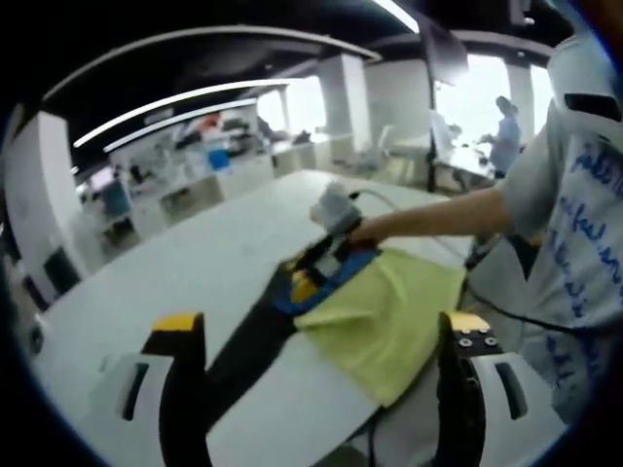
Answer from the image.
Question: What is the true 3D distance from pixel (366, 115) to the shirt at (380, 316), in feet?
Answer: ~15.7 feet

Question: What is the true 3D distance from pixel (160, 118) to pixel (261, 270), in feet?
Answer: ~20.4 feet

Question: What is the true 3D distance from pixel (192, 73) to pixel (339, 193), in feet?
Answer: ~14.9 feet

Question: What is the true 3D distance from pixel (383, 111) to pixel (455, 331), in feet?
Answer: ~17.9 feet

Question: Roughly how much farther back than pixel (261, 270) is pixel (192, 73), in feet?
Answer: ~6.8 feet

